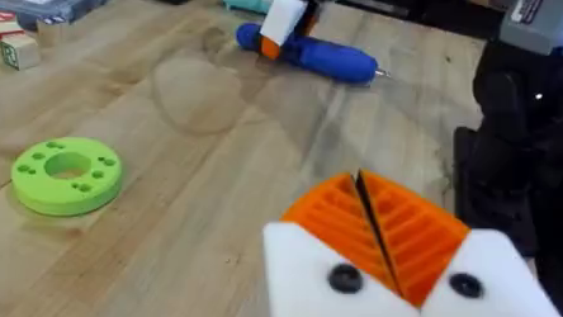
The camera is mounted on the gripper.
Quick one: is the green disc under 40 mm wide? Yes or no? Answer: No
